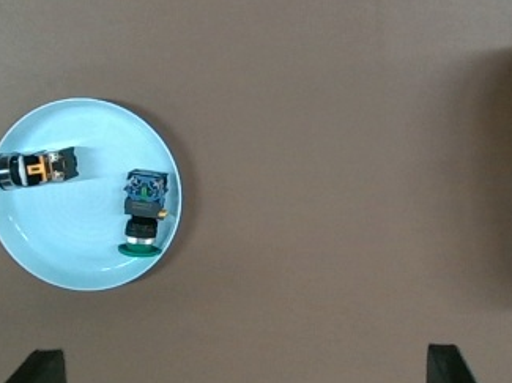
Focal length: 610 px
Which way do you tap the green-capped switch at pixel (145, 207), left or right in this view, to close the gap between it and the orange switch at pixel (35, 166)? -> left
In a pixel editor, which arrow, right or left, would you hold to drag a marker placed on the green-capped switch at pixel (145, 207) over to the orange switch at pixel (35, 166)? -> left
